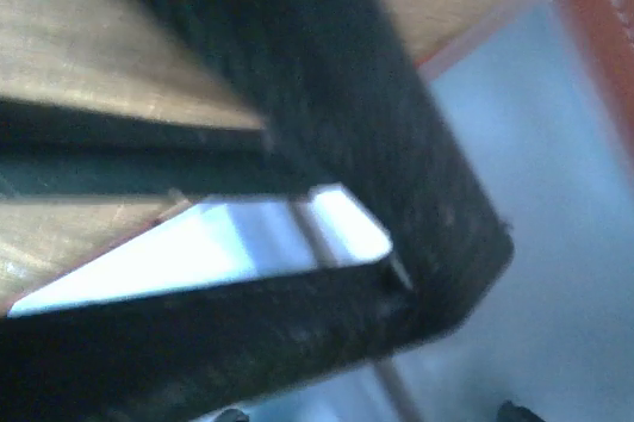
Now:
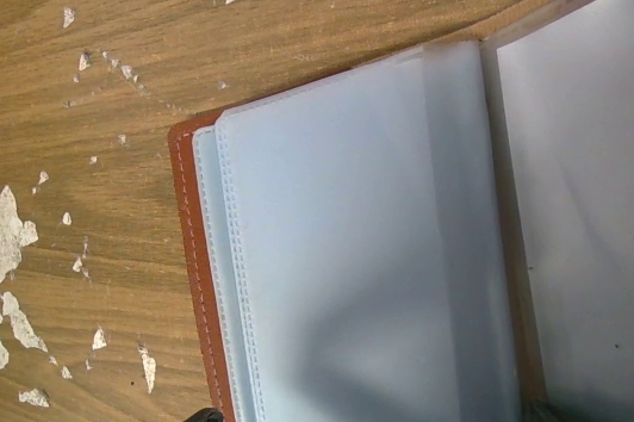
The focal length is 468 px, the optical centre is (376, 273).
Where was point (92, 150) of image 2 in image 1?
out of view
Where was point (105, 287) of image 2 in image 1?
out of view
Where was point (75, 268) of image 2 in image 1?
out of view
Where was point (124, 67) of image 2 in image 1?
out of view
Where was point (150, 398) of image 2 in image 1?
out of view
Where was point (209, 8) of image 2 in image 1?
out of view
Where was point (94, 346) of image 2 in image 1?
out of view
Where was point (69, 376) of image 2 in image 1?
out of view
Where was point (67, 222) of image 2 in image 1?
out of view
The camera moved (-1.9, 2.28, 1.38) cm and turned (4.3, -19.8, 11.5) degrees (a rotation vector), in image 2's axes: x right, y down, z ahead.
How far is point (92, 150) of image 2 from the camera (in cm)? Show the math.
In image 1: out of view, so can't triangulate
Depth by eye ≈ 14.7 cm
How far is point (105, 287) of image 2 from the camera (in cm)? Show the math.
In image 1: out of view, so can't triangulate
Depth by eye ≈ 15.2 cm
